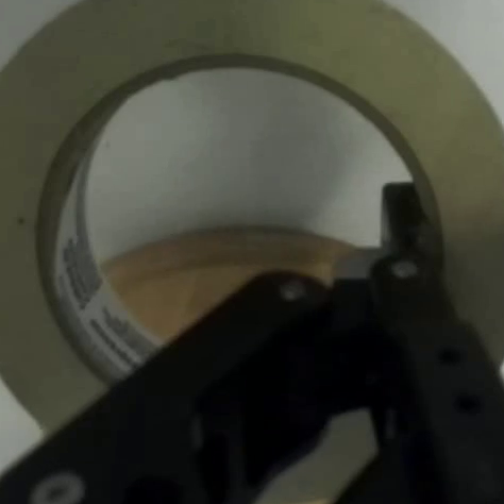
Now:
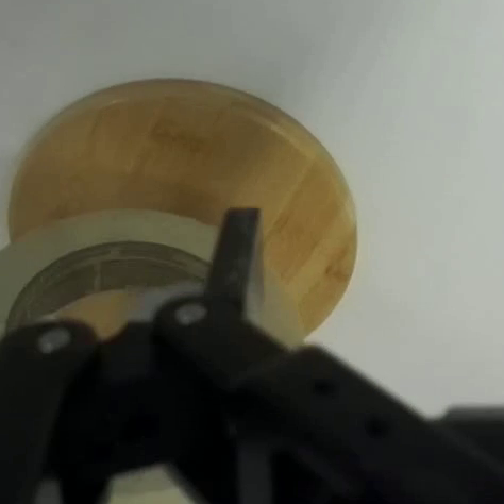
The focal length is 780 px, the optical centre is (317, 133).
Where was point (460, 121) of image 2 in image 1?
out of view
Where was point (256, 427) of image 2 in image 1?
on the gripper
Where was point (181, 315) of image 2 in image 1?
on the gripper
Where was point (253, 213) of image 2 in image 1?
on the gripper
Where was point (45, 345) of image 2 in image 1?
on the gripper
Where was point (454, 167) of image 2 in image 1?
out of view
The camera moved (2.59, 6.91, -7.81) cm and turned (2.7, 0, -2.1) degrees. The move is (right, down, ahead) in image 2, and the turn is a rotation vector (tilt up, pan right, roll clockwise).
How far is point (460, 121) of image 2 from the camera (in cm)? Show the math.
Same point in image 1: out of view, so can't triangulate
Depth by eye ≈ 33.6 cm
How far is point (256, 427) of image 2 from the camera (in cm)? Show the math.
Same point in image 1: it moves with the camera, so can't triangulate
Depth by eye ≈ 9.2 cm
